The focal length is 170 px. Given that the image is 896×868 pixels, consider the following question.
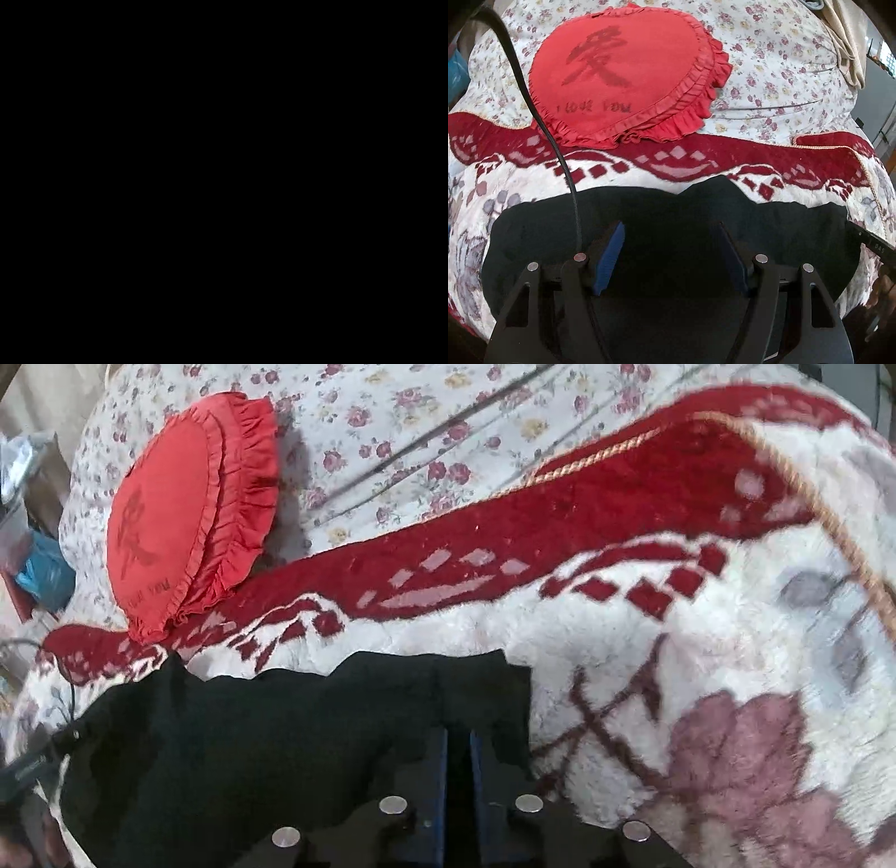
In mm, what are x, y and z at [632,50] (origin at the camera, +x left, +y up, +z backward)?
(60, 212, -212)

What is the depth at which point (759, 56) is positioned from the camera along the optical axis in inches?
13.07

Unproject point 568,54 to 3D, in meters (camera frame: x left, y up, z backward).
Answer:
(0.174, 0.223, -0.195)

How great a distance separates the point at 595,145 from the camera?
0.791ft

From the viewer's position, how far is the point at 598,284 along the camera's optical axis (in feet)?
0.205

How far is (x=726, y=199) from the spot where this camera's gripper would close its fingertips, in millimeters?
68

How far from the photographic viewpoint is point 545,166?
207mm

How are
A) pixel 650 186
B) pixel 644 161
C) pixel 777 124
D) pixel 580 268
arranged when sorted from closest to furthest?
pixel 580 268 → pixel 650 186 → pixel 644 161 → pixel 777 124

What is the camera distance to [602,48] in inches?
7.92

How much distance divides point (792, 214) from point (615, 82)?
0.311 meters

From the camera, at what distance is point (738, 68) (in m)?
0.329

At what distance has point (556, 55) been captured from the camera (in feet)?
0.638

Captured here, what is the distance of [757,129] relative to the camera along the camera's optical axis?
1.308 feet

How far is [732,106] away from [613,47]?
28.7cm

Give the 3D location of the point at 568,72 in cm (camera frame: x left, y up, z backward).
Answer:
(16.7, 18.3, -20.5)

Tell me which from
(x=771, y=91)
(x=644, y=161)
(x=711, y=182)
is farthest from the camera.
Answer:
(x=771, y=91)

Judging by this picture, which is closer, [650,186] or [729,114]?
[650,186]

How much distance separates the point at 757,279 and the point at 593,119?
28.2 cm

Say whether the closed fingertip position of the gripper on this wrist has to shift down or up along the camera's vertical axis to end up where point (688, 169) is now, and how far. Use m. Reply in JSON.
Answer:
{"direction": "up", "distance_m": 0.054}

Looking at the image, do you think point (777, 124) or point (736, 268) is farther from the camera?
point (777, 124)

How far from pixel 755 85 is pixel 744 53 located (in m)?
0.099

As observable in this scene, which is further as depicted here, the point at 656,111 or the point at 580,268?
the point at 656,111

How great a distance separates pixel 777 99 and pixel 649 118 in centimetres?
35.3

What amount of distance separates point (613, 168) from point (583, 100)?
0.127m

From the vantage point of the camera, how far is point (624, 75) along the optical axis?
223mm

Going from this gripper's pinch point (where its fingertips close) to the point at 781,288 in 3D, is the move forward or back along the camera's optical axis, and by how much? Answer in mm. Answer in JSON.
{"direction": "back", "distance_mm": 72}

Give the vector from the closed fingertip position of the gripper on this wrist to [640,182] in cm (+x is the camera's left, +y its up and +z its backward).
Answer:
(3.6, 3.6, -8.3)
